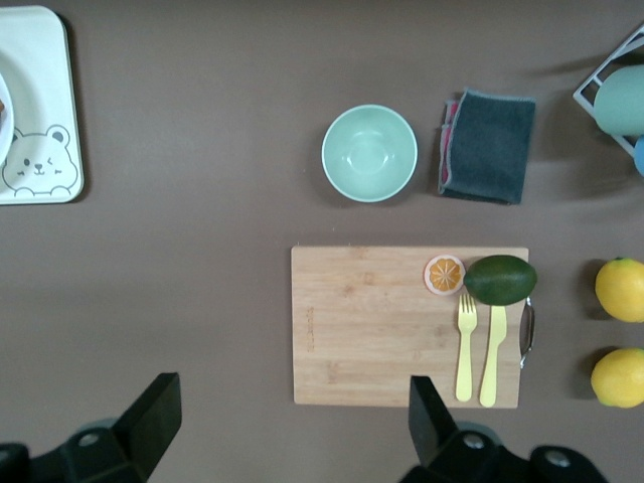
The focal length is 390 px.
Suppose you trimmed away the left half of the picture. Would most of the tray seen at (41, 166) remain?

No

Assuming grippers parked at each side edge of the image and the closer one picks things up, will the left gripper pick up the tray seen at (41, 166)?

Yes

